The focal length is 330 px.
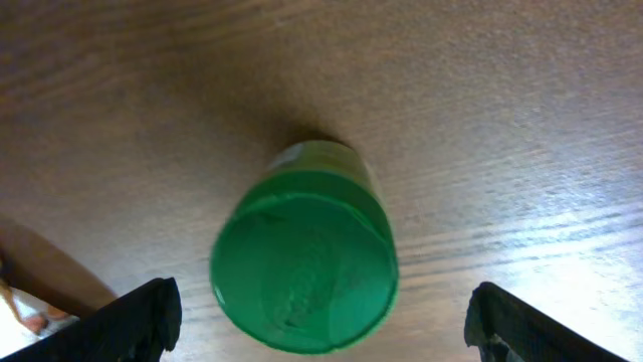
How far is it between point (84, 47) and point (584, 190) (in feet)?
0.938

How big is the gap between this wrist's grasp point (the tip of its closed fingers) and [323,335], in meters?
0.030

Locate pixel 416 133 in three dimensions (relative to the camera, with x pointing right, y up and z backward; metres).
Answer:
(0.053, 0.025, -0.176)

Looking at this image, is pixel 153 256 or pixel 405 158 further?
pixel 153 256

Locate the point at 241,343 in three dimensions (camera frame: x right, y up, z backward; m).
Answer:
(-0.055, -0.117, -0.232)

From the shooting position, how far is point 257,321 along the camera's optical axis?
0.118 m

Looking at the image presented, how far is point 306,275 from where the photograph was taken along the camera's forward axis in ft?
0.364

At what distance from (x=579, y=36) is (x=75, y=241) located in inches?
12.39

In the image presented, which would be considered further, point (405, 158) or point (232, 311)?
point (405, 158)

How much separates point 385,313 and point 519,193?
0.395 ft

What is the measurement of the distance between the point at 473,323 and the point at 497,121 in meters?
0.119

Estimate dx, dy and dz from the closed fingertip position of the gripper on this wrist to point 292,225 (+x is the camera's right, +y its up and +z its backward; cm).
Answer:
(-0.8, 2.0, -1.1)

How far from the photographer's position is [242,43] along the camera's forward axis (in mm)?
169

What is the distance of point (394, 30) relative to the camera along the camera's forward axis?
0.162 meters

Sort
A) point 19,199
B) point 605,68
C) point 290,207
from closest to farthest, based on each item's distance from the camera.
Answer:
1. point 290,207
2. point 605,68
3. point 19,199

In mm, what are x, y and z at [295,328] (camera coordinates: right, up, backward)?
(-8, -53, -117)

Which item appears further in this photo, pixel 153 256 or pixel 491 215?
pixel 153 256

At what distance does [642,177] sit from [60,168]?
13.21 inches

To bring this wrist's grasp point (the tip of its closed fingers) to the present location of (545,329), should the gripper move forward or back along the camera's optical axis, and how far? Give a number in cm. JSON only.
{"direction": "back", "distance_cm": 3.1}

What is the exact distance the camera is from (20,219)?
21.4cm

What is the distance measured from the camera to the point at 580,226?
18.6cm

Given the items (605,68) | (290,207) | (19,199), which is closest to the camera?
(290,207)

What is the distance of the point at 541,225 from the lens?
18.7cm

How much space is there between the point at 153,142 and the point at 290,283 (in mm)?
130

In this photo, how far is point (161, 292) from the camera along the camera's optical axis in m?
0.088

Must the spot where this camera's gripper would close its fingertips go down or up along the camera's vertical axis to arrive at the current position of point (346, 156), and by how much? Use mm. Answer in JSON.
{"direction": "up", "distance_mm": 46}

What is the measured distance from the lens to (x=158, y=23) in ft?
0.556
